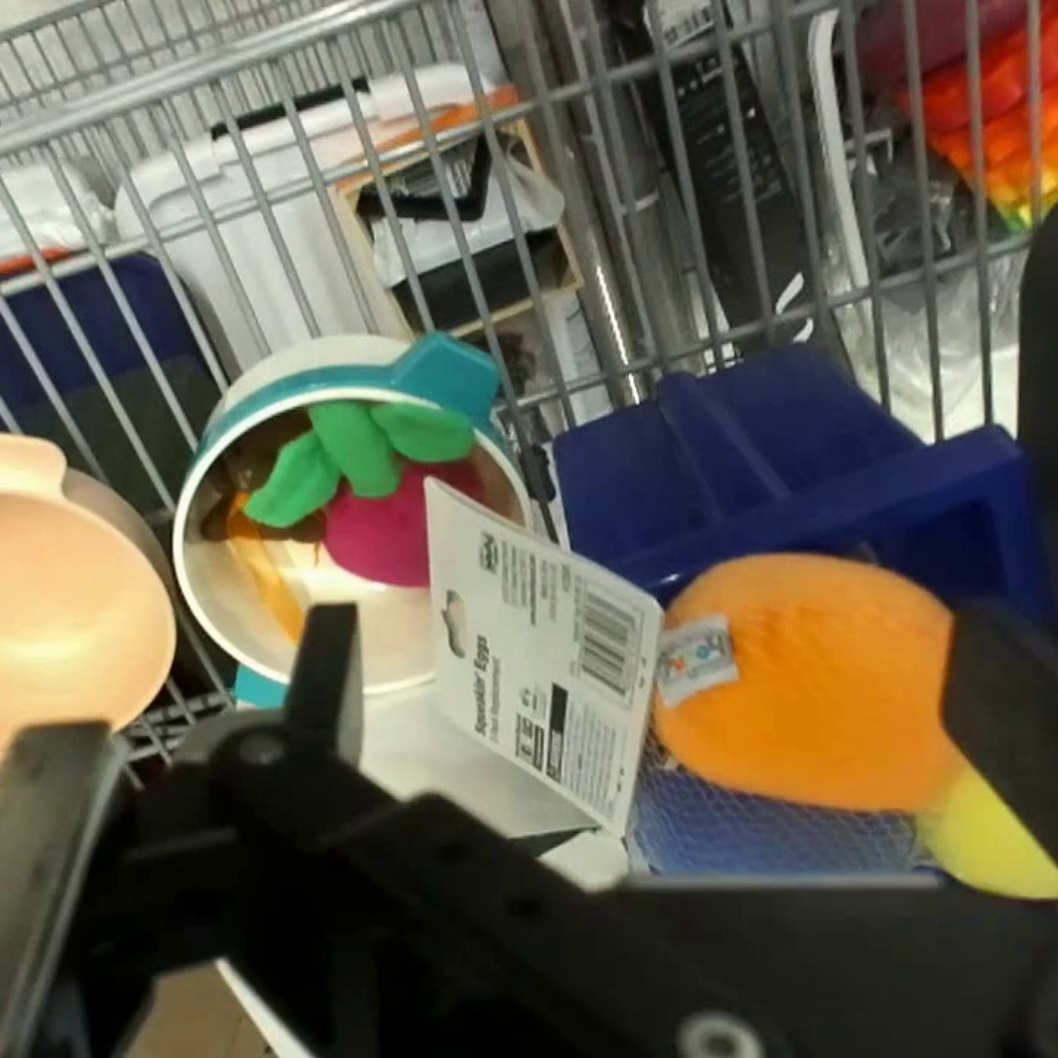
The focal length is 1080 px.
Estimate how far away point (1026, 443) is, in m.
0.42
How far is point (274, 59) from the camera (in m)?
0.35
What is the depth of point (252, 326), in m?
0.83
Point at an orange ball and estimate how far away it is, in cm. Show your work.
Location: (805, 685)
Edges: (796, 802), (830, 558)
Size in pixels = √((830 - 796)² + (802 - 558)²) = 246 px
Actual size ≈ 6.1 cm
Depth = focal length · actual size / size in pixels = 1080 · 6.1 / 246 = 26.8 cm
